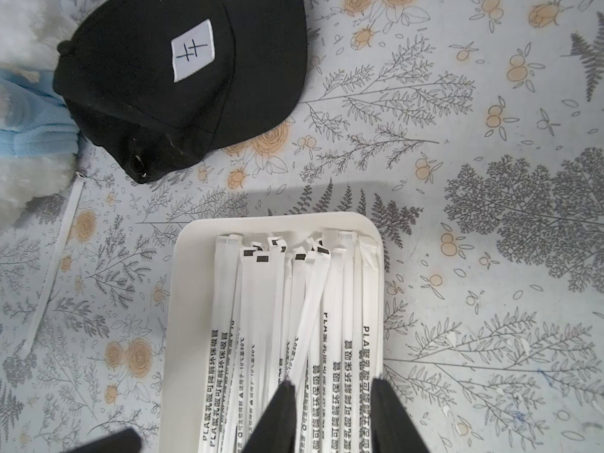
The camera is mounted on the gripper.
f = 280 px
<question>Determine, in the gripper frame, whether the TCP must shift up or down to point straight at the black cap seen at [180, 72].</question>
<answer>up</answer>
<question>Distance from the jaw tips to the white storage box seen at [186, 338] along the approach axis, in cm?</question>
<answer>12.6 cm</answer>
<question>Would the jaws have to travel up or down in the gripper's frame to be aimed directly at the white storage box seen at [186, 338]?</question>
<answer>down</answer>
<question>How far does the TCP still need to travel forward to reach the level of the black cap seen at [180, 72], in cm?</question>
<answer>25.0 cm</answer>
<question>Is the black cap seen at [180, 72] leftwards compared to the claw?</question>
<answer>yes</answer>
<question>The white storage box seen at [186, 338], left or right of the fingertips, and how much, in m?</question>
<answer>0.136 m left</answer>
